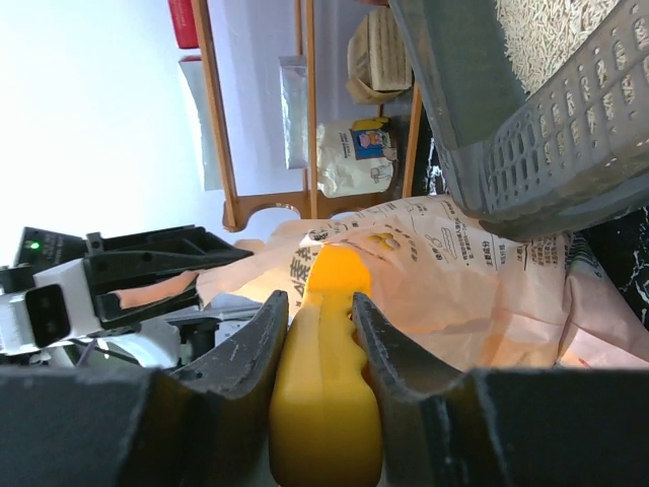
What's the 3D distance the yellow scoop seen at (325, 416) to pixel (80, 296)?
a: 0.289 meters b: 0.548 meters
a: 0.289 meters
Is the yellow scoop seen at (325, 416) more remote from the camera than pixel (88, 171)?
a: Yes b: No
b: No
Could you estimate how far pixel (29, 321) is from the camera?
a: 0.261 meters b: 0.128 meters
a: 0.261 meters
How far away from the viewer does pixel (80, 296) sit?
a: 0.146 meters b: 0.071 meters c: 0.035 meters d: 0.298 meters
d: 0.298 meters
